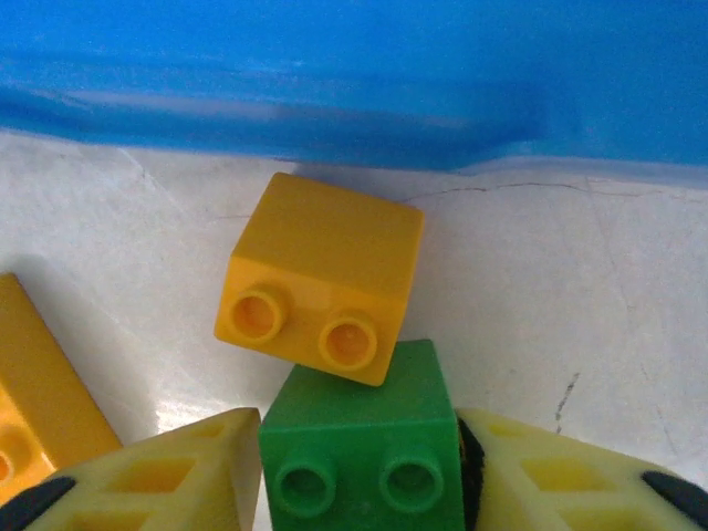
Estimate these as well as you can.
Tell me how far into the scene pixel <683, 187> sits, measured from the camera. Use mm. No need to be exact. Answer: 93 mm
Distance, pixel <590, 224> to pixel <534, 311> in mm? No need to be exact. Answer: 23 mm
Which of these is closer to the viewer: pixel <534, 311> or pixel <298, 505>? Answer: pixel <298, 505>
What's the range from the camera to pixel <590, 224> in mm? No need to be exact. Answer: 96 mm
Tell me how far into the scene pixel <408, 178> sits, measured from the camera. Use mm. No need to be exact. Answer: 98 mm
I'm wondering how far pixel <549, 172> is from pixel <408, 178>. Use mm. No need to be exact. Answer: 31 mm
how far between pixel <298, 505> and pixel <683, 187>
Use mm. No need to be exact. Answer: 101 mm
